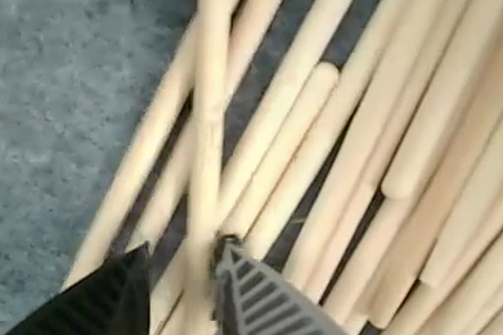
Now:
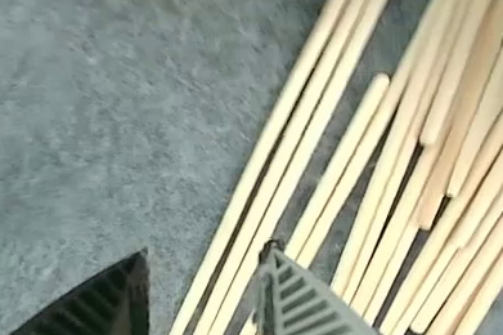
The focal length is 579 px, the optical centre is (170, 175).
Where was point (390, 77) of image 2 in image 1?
[339, 70]
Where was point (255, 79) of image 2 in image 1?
[97, 67]
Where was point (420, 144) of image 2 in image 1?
[381, 194]
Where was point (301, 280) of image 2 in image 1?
on the gripper
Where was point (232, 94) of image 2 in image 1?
[58, 93]
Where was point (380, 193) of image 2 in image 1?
[311, 266]
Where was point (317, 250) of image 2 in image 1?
out of view
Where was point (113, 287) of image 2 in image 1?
on the gripper
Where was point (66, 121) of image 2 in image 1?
out of view
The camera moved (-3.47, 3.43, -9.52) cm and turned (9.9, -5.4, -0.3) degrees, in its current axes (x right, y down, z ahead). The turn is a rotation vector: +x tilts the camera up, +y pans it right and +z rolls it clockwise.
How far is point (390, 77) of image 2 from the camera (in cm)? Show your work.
In image 1: (339, 70)
Lens distortion: small
Without the rotation = (339, 70) rotated by (-9.9, 5.4, 0.3) degrees = (397, 171)
Shift in y = 171 - 77 = 94 px
Pixels from centre = 171 - 175 = -4 px
Depth = (focal length * move down - pixels from centre * move ahead) / shift = (579 * 3.43 - (-4) * (-9.52)) / 94 = (1985.97 - 38.08) / 94 = 1947.89 / 94 = 20.7 cm
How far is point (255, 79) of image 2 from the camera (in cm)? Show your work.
In image 1: (97, 67)
Lens distortion: small
Without the rotation = (97, 67) rotated by (-9.9, 5.4, 0.3) degrees = (153, 169)
Shift in x = 153 - 255 = -102 px
Pixels from centre = 153 - 170 = -17 px
Depth = (focal length * move right - pixels from centre * move ahead) / shift = (579 * (-3.47) - (-17) * (-9.52)) / (-102) = (-2009.13 - 161.84) / (-102) = -2170.97 / (-102) = 21.3 cm
